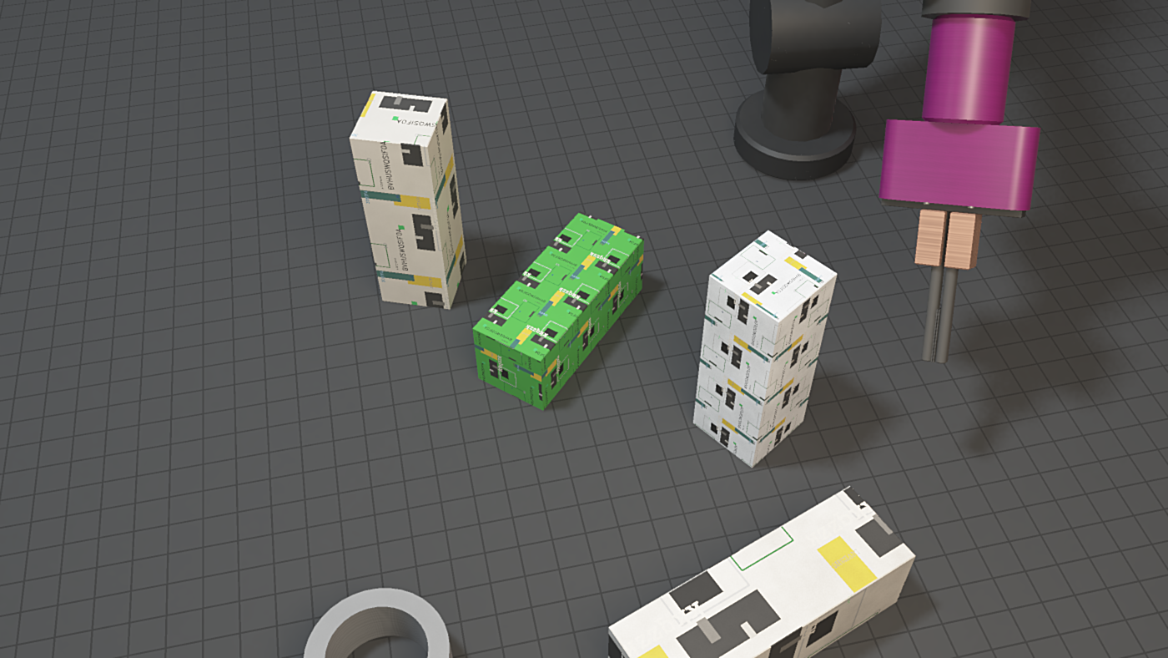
I want to know how far the box at pixel (761, 346) is from the surface at (686, 654). Answer in mm. A rough figure will do. 242 millimetres.
Tell me whether the surface at (511, 223) is closer to the camera than the surface at (850, 601). (yes/no) No.
From the camera, how far is the box at pixel (761, 346)? Answer in mm. A rough figure will do. 887 millimetres.
